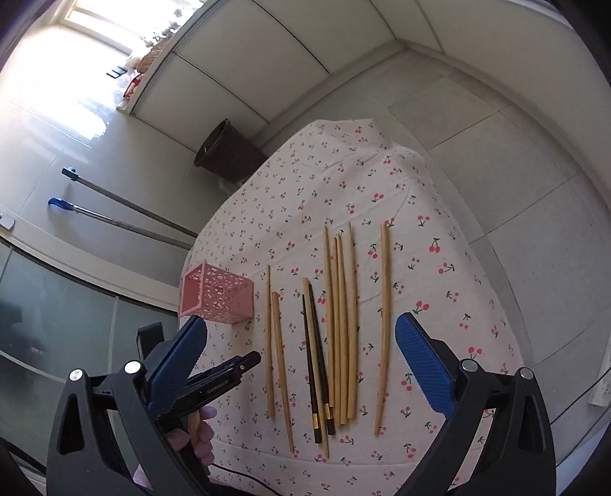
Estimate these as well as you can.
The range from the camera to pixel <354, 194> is 32 cm.
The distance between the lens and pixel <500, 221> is 37 cm.
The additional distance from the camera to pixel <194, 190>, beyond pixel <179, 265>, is 24 cm.
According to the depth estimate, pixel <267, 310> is 35 cm from the camera.
